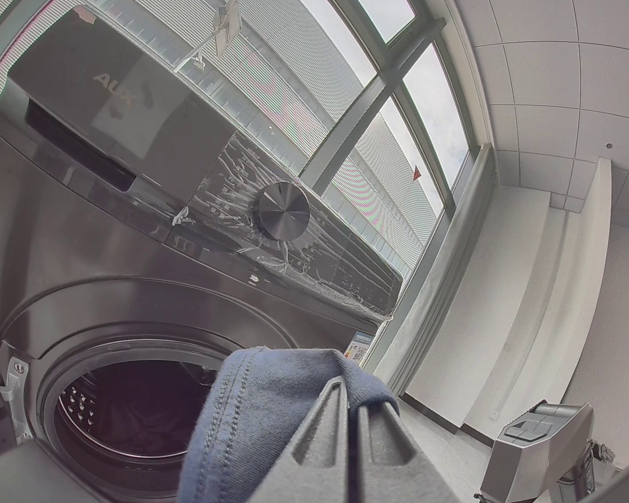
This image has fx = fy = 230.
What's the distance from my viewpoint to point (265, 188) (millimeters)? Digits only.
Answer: 215
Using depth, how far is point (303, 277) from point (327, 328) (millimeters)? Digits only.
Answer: 103
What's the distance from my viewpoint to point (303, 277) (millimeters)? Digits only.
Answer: 266
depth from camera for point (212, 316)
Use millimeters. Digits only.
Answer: 229
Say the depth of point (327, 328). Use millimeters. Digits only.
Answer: 321
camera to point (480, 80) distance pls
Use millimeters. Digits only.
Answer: 1367
